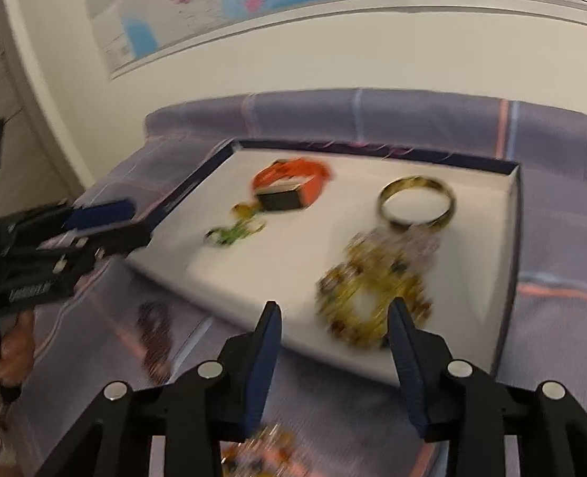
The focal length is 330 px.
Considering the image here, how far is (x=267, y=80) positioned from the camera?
41.1 centimetres

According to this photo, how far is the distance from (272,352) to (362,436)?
3.28 inches

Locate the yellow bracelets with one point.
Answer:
(367, 293)

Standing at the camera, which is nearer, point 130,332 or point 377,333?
point 377,333

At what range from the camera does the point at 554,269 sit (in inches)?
6.31

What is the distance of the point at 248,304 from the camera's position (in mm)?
221

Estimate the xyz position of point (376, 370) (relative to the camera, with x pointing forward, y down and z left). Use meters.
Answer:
(0.160, 0.072, -0.043)

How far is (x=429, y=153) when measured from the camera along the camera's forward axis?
24.0 centimetres

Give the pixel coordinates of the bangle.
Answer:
(416, 202)

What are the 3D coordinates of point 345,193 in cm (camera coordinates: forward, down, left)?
(27.3, -3.9, -4.4)

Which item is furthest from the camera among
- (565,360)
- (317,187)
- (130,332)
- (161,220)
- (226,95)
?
(226,95)

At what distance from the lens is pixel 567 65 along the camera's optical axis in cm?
18.5

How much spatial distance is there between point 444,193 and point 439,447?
187 mm

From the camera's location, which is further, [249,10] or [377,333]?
[249,10]

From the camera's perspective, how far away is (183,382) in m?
0.07

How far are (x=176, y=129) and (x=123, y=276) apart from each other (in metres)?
0.37

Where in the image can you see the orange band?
(290,187)

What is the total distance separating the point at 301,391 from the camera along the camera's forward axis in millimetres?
166

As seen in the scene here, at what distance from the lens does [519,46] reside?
206mm

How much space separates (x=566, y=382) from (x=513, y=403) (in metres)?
0.11

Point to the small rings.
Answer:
(230, 231)
